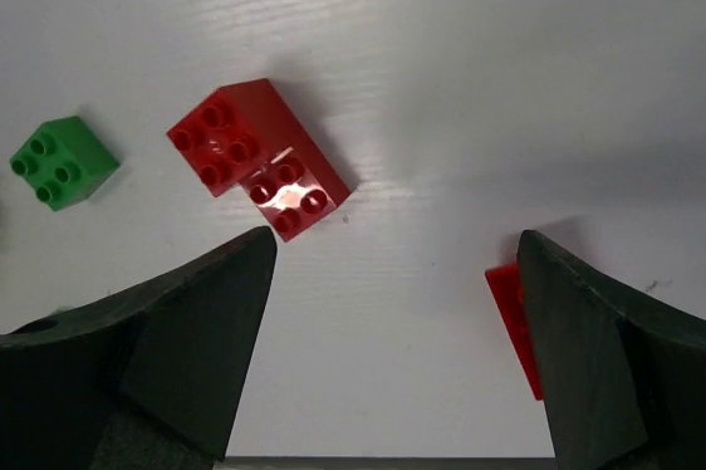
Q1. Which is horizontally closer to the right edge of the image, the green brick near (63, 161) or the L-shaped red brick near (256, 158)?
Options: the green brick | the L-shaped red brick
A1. the L-shaped red brick

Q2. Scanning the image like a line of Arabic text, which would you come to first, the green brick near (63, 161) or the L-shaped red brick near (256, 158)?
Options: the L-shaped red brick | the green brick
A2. the L-shaped red brick

